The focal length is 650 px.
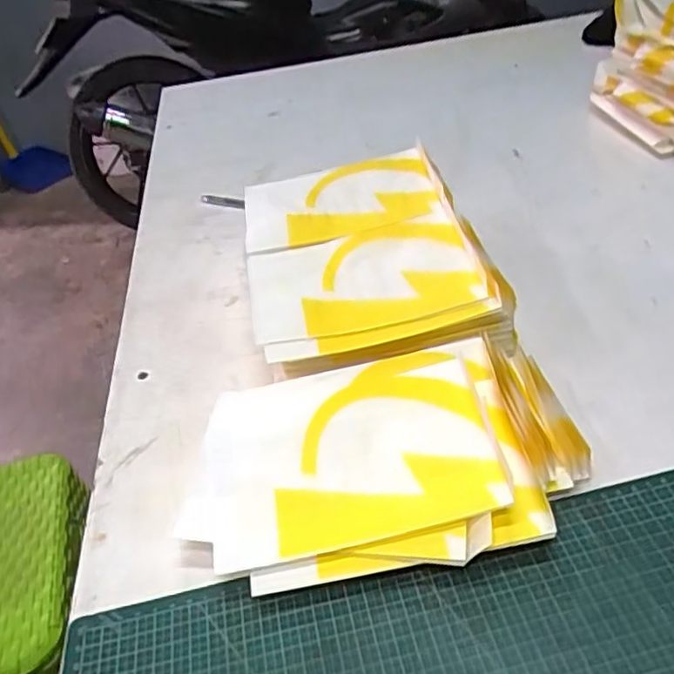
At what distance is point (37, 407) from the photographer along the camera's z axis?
1550 mm

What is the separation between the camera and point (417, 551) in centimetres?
36.2

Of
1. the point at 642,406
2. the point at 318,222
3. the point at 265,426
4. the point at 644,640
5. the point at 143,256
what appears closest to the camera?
the point at 644,640

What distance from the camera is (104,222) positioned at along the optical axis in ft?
7.89

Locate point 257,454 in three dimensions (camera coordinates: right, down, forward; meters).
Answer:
(-0.051, 0.075, 0.413)

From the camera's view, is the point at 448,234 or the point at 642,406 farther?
the point at 448,234

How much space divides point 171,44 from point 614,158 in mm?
1868

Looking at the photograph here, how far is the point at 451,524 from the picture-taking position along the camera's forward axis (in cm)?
36.2

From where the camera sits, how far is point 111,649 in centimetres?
36.0

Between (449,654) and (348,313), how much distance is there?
24.3 centimetres

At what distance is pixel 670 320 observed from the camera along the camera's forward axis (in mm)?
531

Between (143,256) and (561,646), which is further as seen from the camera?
(143,256)

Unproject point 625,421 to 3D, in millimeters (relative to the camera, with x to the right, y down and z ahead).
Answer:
(206, 61, 461)

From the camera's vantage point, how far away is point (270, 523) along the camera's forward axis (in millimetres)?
384

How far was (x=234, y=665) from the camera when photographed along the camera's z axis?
34.4 centimetres

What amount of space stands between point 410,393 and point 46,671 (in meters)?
0.43

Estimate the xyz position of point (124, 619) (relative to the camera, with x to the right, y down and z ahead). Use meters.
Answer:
(-0.123, 0.163, 0.373)

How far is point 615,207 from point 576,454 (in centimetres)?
36.2

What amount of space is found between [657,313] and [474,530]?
0.29 metres

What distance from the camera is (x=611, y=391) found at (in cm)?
47.8

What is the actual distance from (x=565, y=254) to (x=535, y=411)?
0.734 feet

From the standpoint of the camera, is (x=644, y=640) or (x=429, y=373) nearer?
(x=644, y=640)

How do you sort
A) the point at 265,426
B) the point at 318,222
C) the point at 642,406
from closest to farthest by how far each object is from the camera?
the point at 265,426
the point at 642,406
the point at 318,222
